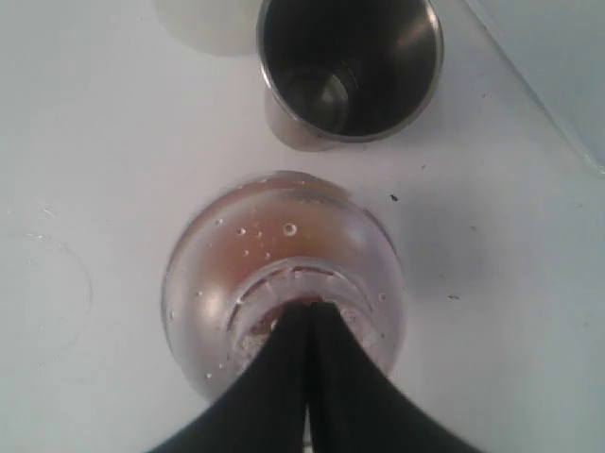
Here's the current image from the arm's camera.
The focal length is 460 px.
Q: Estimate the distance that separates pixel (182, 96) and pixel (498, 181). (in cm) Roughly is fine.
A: 24 cm
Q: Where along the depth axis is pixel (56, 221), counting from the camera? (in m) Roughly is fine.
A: 0.30 m
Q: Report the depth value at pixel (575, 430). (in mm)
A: 348 mm
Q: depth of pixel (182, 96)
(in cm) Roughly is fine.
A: 32 cm
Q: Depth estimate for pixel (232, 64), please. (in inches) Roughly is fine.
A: 13 in
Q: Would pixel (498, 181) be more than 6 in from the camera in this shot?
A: yes
